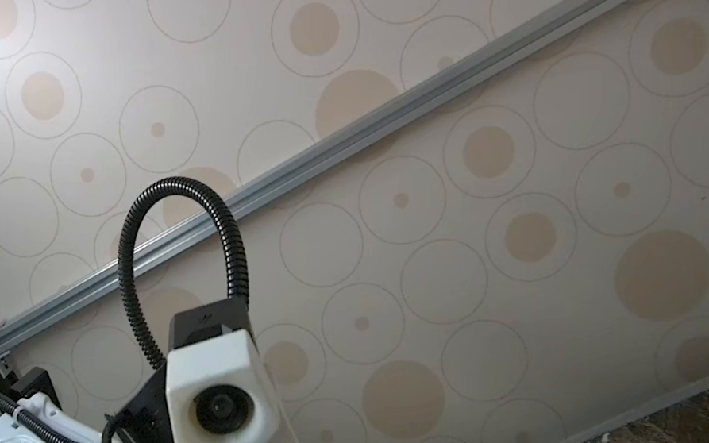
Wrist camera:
Give me the range from the camera to the spot at pixel (654, 156). Tell me briefly.
Depth: 73cm.
Distance from the spot at pixel (379, 423) to the spot at pixel (649, 243)? Tell me briefly.
I'd say 38cm.
Any idea how far the spot at pixel (654, 156) is from the spot at pixel (678, 403)? Tell me briefly.
The distance is about 26cm.
